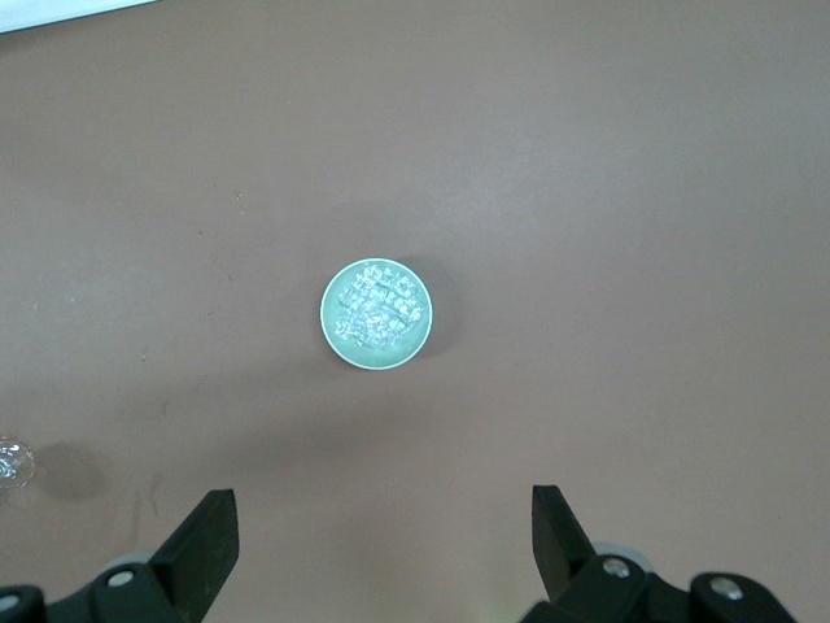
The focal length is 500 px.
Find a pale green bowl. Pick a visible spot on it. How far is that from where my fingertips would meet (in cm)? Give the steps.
Where the fingertips would meet: at (384, 496), depth ~ 16.4 cm
Pale green bowl: at (367, 357), depth ~ 61.9 cm
Ahead = object depth - fingertip depth = 61.9 - 16.4 = 45.5 cm
Right of the fingertips ~ -5.1 cm
Down from the fingertips ~ -0.6 cm
Distance = sqrt(ahead**2 + right**2 + down**2) = sqrt(45.5**2 + (-5.1)**2 + (-0.6)**2) = 45.8 cm
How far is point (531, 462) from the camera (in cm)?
67.0
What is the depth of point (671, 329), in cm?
64.7
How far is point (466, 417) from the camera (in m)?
0.664
